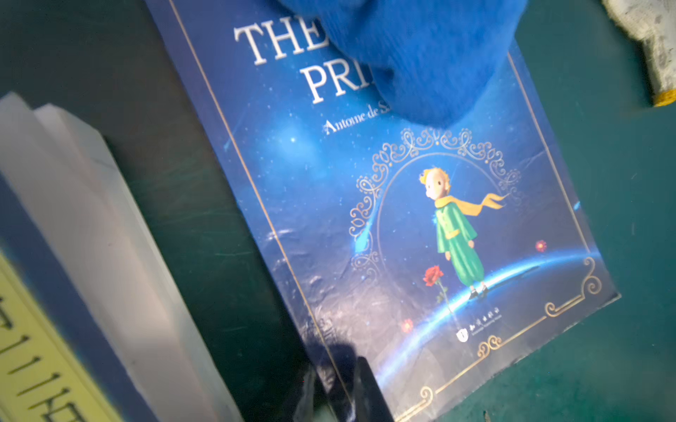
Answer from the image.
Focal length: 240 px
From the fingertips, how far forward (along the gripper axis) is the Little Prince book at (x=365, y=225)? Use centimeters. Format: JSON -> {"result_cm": 2.7}
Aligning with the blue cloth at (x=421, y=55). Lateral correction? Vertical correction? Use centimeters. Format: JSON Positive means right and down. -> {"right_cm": 3.2, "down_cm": -9.9}
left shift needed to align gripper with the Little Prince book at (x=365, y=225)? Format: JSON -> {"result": false}
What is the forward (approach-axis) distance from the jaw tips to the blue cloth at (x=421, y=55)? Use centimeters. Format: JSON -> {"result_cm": 4.3}
